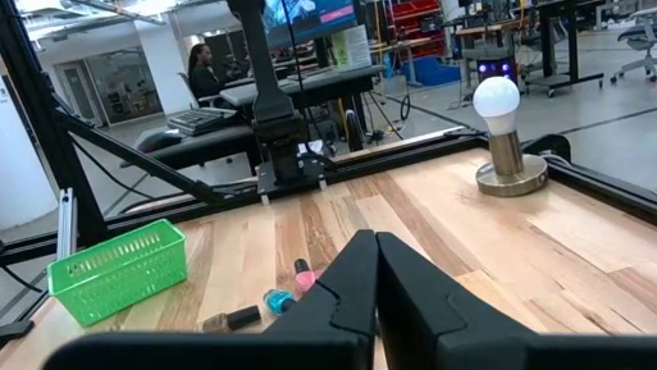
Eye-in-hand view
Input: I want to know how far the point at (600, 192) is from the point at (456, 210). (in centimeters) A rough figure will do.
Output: 17 cm
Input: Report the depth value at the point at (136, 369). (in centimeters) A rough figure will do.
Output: 3 cm
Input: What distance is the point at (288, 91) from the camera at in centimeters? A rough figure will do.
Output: 122 cm
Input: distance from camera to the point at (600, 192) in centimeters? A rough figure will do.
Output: 50 cm
